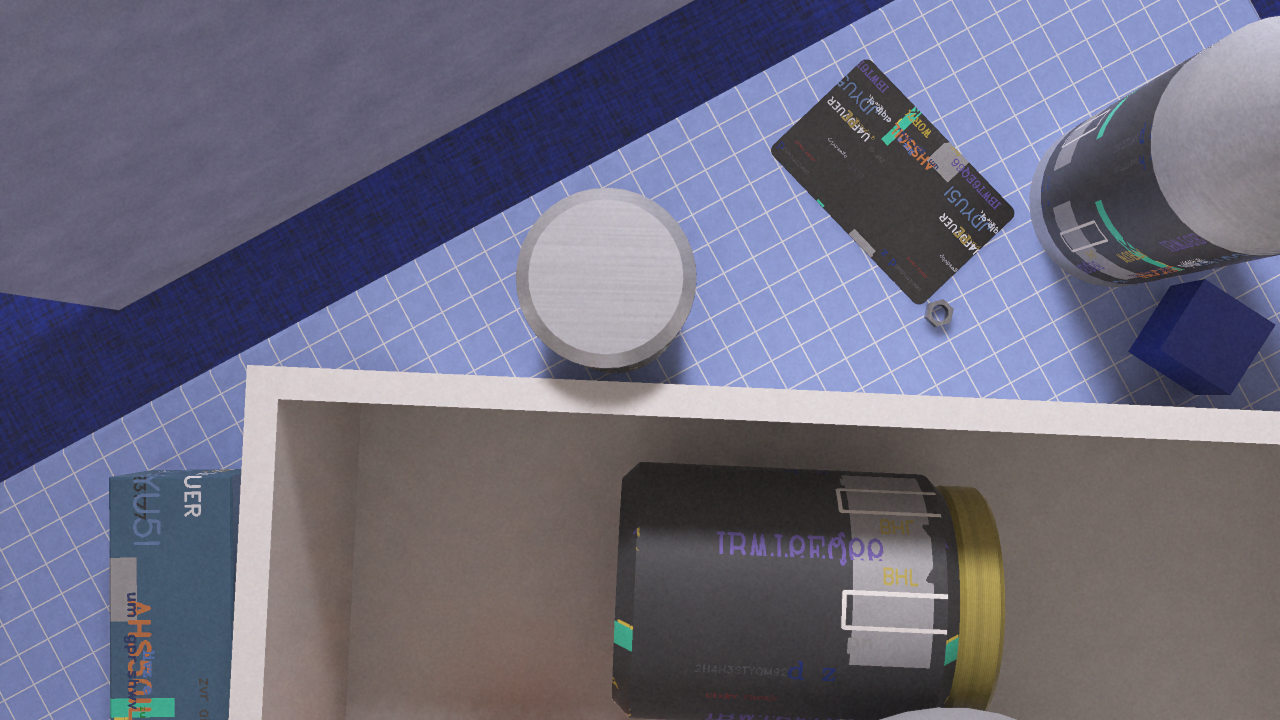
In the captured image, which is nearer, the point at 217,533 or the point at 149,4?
the point at 217,533

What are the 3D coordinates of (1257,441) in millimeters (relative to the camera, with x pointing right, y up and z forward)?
(185, -24, 389)

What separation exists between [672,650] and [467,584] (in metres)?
0.117

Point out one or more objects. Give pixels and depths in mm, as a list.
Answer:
- nut (946, 308): 506 mm
- cube (1202, 338): 478 mm

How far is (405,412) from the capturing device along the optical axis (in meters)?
0.506

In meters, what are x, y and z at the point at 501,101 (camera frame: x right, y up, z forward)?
(-0.148, 0.276, 1.382)

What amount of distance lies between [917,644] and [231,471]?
26.1 cm

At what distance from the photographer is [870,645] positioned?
416mm

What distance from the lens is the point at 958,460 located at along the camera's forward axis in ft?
1.659

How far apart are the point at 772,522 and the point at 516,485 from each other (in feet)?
0.397

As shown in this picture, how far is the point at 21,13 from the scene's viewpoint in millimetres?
704

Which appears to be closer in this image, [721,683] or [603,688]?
[721,683]

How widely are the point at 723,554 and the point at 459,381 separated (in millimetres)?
104

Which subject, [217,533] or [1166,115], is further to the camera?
[217,533]

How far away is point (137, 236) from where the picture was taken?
3.868ft

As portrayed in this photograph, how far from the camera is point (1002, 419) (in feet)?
1.276

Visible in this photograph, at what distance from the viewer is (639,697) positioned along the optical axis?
42.8 centimetres

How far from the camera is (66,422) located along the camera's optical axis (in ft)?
4.542
